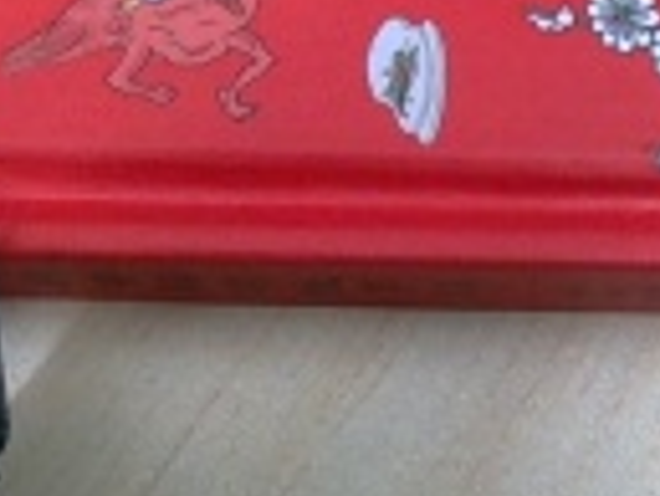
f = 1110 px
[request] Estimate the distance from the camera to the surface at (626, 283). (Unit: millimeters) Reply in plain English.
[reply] The surface at (626, 283) appears at a camera distance of 88 millimetres.
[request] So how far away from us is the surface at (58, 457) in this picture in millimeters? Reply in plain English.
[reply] The z-distance from the camera to the surface at (58, 457) is 101 millimetres.
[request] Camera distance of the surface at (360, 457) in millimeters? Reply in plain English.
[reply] The estimated depth of the surface at (360, 457) from the camera is 98 millimetres.
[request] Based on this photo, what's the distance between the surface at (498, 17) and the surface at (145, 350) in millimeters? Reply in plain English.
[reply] From the surface at (498, 17) to the surface at (145, 350) it is 43 millimetres.
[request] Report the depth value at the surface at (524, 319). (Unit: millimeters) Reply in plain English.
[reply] From the viewpoint of this photo, the surface at (524, 319) is 101 millimetres away.
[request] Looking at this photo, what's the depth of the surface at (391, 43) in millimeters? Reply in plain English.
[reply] Relative to the camera, the surface at (391, 43) sits at a depth of 92 millimetres.
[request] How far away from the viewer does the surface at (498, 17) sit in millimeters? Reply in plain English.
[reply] The image puts the surface at (498, 17) at a depth of 92 millimetres.
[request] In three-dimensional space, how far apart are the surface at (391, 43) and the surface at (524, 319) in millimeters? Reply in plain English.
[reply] As the crow flies, the surface at (391, 43) to the surface at (524, 319) is 28 millimetres.
